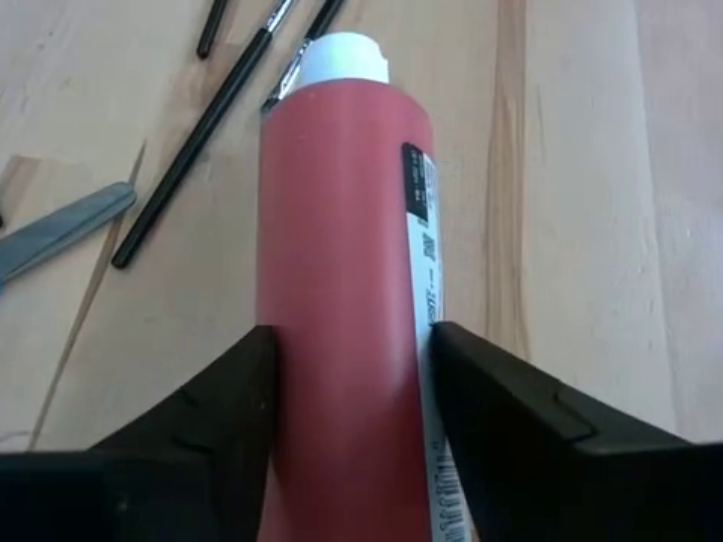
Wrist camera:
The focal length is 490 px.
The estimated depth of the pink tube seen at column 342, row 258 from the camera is 9.9 centimeters.
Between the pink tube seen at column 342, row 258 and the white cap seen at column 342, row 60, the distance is 5.3 centimeters.
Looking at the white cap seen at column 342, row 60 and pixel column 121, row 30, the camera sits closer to the white cap seen at column 342, row 60.
